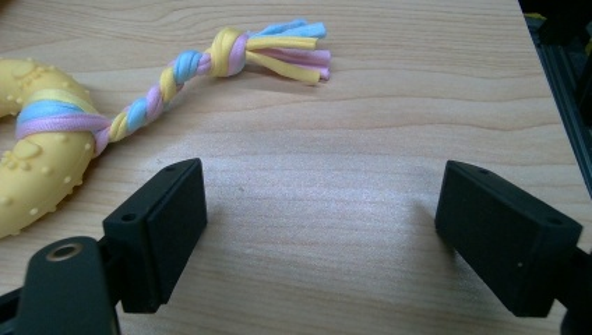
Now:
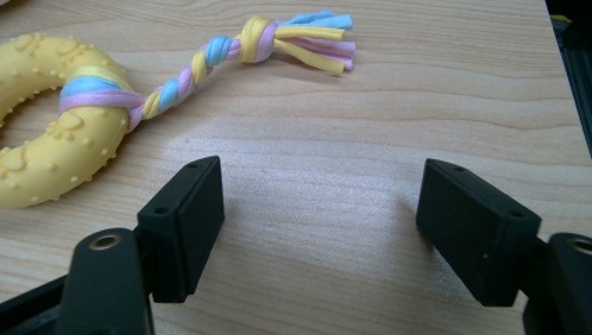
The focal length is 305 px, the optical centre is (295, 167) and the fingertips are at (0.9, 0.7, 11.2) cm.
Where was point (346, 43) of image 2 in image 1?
[321, 52]
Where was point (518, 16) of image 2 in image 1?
[493, 16]
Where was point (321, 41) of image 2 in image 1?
[295, 50]
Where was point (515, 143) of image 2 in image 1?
[499, 144]
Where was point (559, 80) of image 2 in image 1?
[537, 78]
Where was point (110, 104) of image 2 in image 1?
[71, 128]
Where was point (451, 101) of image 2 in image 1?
[431, 105]
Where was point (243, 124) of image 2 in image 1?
[218, 141]
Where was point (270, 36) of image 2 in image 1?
[241, 49]
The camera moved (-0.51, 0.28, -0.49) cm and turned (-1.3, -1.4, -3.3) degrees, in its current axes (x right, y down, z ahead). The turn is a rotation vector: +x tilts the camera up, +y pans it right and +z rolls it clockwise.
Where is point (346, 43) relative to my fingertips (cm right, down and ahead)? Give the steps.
In image 1: (321, 52)
Lens distortion: small
Corrected for the turn = (321, 52) rotated by (1.3, 1.4, 3.3) degrees = (336, 46)
Parallax in x = 336 - 346 = -10 px
Pixels from centre = 336 - 295 = 41 px
Depth = (focal length · move right - pixels from centre · move ahead) / parallax = (305 · (-0.51) - 41 · (-0.49)) / (-10) = (-155.55 - (-20.09)) / (-10) = -135.46 / (-10) = 13.5 cm
Right of the camera = (x - centre x) · depth / focal length = (346 - 295) · 13.5 / 305 = 2.3 cm
Down from the camera = (y - centre y) · depth / focal length = (43 - 167) · 13.5 / 305 = -5.5 cm
Offset = (right, down, depth) - fingertips = (2.3, -5.5, 13.5) - (0.9, 0.7, 11.2) = (1.4, -6.2, 2.3) cm
Would the fingertips close on that exact spot? no
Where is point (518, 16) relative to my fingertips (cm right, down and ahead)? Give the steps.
In image 1: (493, 16)
Lens distortion: small
Corrected for the turn = (493, 16) rotated by (1.3, 1.4, 3.3) degrees = (515, 17)
Parallax in x = 515 - 518 = -3 px, too small to triangulate
Depth ≈ 15.0 cm
Right of the camera ≈ 11.1 cm
Down from the camera ≈ -7.5 cm
Offset = (right, down, depth) - fingertips = (11.1, -7.5, 15.0) - (0.9, 0.7, 11.2) = (10.2, -8.2, 3.8) cm
Would the fingertips close on that exact spot? no
